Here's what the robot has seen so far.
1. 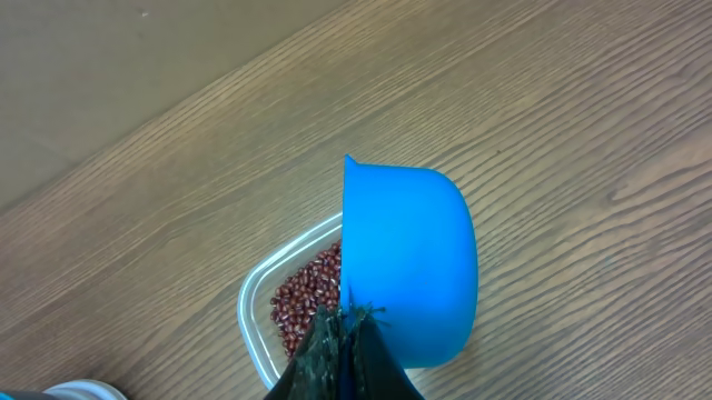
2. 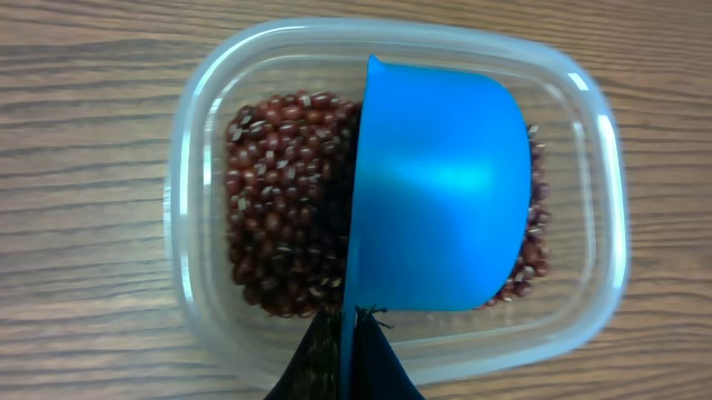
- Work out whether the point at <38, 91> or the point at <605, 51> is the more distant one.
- The point at <605, 51>.
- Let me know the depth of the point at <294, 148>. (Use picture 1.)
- 0.405 m.
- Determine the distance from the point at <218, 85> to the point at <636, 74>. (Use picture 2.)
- 0.266 m.
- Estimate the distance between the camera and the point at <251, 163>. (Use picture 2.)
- 0.135 m.
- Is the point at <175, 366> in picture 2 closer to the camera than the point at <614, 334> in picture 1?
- Yep.
